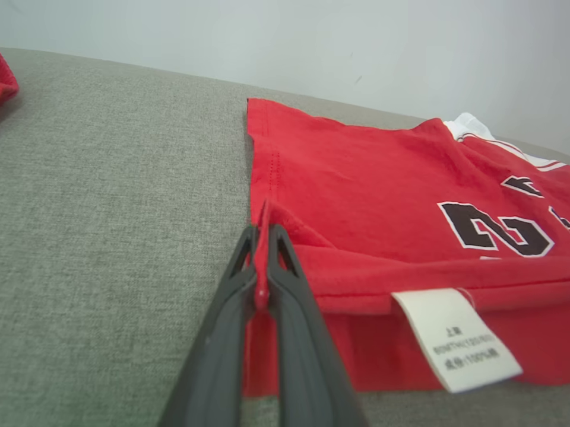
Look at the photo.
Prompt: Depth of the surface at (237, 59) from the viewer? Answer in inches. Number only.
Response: 18.7

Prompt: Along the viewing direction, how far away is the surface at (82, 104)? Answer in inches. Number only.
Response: 7.9

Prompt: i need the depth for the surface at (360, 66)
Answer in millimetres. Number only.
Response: 527

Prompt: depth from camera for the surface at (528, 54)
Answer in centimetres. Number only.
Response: 57.0

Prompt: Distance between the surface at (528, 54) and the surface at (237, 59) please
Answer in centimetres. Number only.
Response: 56.3

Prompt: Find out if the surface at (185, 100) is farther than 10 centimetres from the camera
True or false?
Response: true

